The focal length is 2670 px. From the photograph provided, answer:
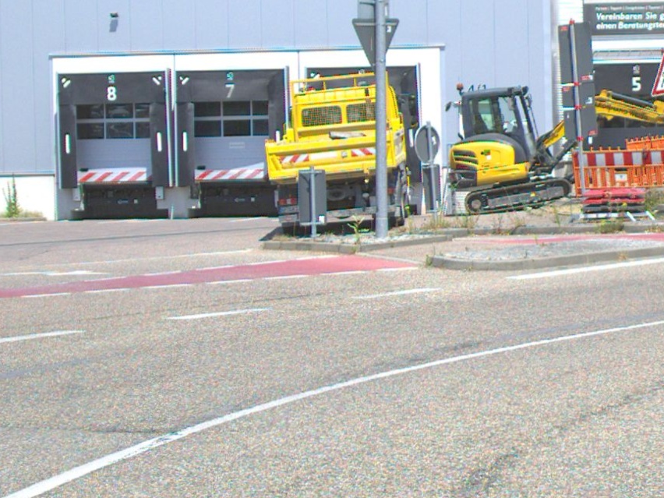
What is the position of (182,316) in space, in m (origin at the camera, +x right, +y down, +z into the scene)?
(-1.27, 0.57, 22.79)

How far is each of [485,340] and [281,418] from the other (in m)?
5.54

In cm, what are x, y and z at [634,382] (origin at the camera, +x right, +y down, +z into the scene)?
(192, 84, 1690)

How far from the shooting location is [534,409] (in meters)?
15.2

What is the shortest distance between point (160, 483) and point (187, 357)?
21.3 feet

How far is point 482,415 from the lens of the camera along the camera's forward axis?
14.9 metres

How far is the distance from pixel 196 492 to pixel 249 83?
68.5 metres

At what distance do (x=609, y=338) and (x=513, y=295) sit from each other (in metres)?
4.83

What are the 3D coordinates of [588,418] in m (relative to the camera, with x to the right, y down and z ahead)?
(1.41, 0.93, 14.73)

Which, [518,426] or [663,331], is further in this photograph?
[663,331]

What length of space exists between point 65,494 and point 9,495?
0.26 m

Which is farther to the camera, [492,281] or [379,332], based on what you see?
[492,281]

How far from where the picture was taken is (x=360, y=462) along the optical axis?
12.8m

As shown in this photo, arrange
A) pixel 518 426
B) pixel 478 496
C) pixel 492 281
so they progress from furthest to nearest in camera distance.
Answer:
1. pixel 492 281
2. pixel 518 426
3. pixel 478 496

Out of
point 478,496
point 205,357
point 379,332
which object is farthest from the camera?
point 379,332

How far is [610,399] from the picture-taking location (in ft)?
51.8

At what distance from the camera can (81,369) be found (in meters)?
17.9

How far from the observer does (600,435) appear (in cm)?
1387

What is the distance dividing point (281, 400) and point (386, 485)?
3.90m

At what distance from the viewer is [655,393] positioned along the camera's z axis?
16.1 metres

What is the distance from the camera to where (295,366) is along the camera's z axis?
1801cm

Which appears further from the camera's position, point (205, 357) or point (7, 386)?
point (205, 357)

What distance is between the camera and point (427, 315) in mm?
22686
